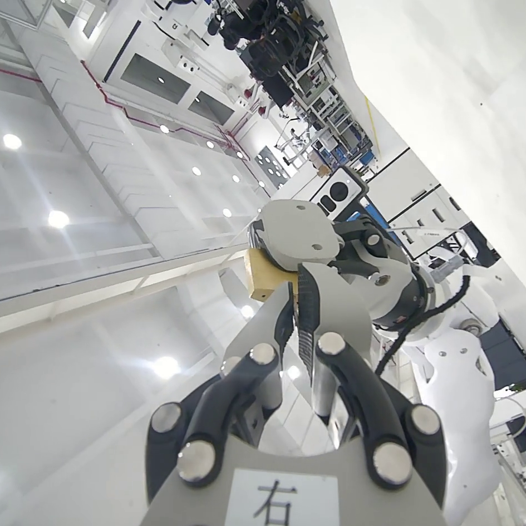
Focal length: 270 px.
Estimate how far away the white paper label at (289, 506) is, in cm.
5.9
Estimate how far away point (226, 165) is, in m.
6.628
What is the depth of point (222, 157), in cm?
663.6
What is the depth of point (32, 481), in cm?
234.4
